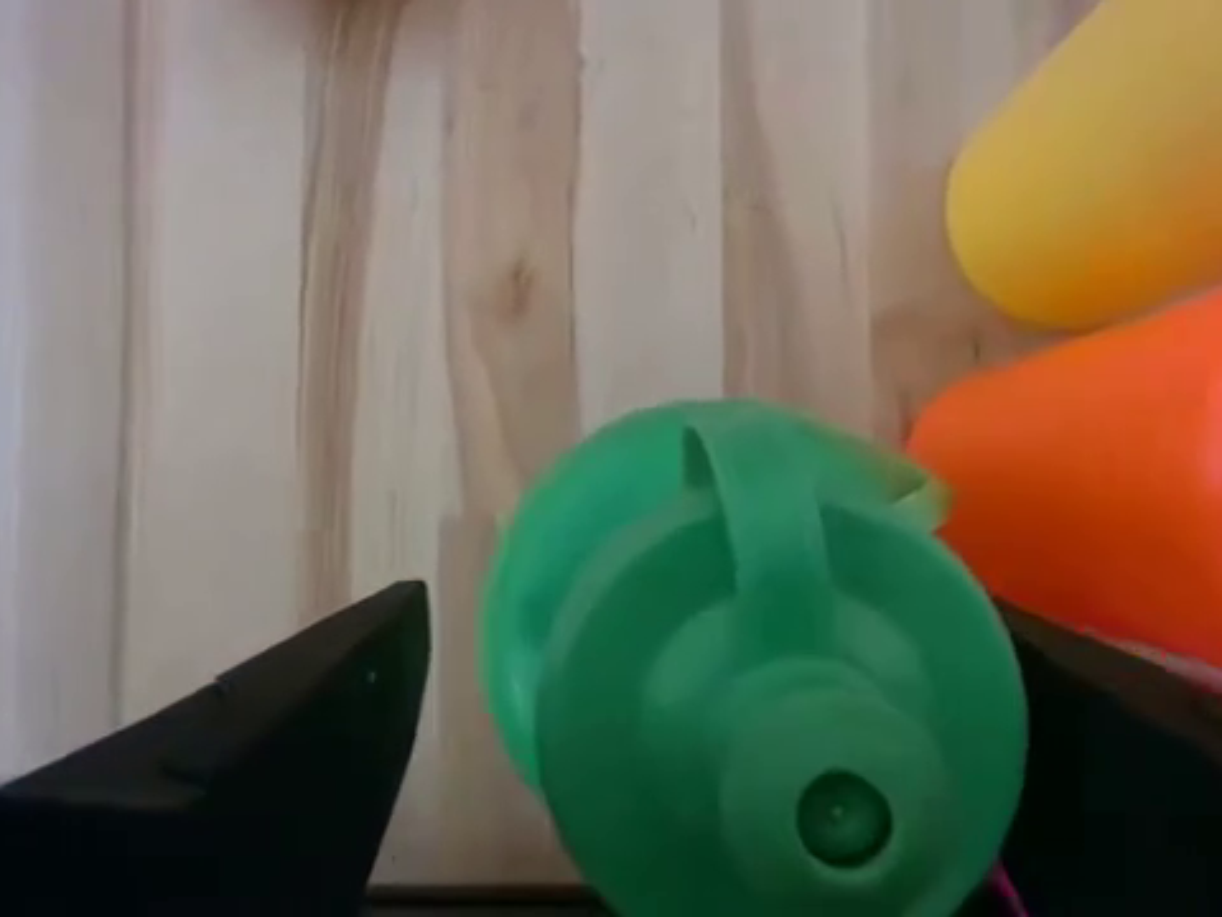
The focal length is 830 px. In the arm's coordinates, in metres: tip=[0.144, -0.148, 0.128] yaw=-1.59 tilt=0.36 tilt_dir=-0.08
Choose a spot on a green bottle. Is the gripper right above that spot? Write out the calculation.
Green bottle: pixel (757, 699)
Going straight down, the gripper lands at: (679, 609)
Offset right in the picture ≈ 0.001 m
Offset up in the picture ≈ 0.000 m
Picture right, in the arm's axes = (cos(yaw), sin(yaw)) = (cos(-1.59), sin(-1.59)) = (-0.019, -1.000)
Picture up, in the arm's axes = (-sin(yaw), cos(yaw)) = (1.000, -0.019)
Move = offset right × picture right + offset up × picture up = 0.001 × (-0.019, -1.000) + 0.000 × (1.000, -0.019) = (0.000, -0.001) m
Goal = tip + move = (0.144, -0.148) + (0.000, -0.001) = (0.144, -0.149) m
Distance to move = √(0.000² + (-0.001)²) = 0.001 m
Lined up (within 0.02 m)? 0.001 < 0.02, so yes
